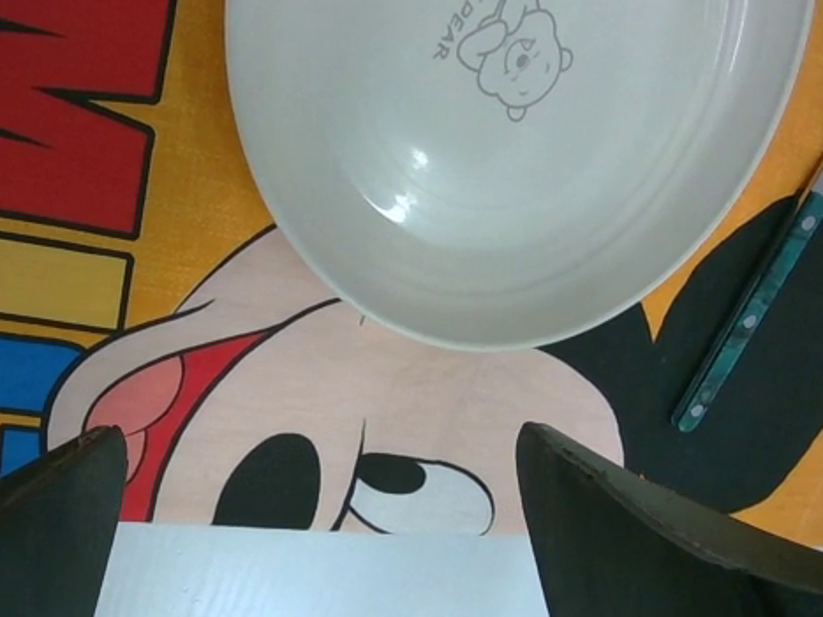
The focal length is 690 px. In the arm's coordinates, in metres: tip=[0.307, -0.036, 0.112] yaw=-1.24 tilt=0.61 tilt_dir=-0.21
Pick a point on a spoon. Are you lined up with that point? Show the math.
Spoon: pixel (811, 207)
Where the gripper would land if it went straight down: (228, 318)
Offset right in the image ≈ 0.245 m
Offset up in the image ≈ 0.025 m
Image right, in the arm's axes = (cos(yaw), sin(yaw)) = (cos(-1.24), sin(-1.24)) = (0.325, -0.946)
Image up, in the arm's axes = (-sin(yaw), cos(yaw)) = (0.946, 0.325)
Move = offset right × image right + offset up × image up = 0.245 × (0.325, -0.946) + 0.025 × (0.946, 0.325) = (0.103, -0.224) m
Target = tip + move = (0.307, -0.036) + (0.103, -0.224) = (0.410, -0.260) m
Distance to move = √(0.103² + (-0.224)²) = 0.247 m
Lined up (within 0.02 m)? 0.247 ≥ 0.02, so no
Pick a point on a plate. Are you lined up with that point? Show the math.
Plate: pixel (499, 127)
Where the gripper would land if it went straight down: (228, 318)
Offset right in the image ≈ 0.095 m
Offset up in the image ≈ 0.059 m
Image right, in the arm's axes = (cos(yaw), sin(yaw)) = (cos(-1.24), sin(-1.24)) = (0.325, -0.946)
Image up, in the arm's axes = (-sin(yaw), cos(yaw)) = (0.946, 0.325)
Move = offset right × image right + offset up × image up = 0.095 × (0.325, -0.946) + 0.059 × (0.946, 0.325) = (0.087, -0.071) m
Target = tip + move = (0.307, -0.036) + (0.087, -0.071) = (0.394, -0.107) m
Distance to move = √(0.087² + (-0.071)²) = 0.112 m
Lined up (within 0.02 m)? 0.112 ≥ 0.02, so no
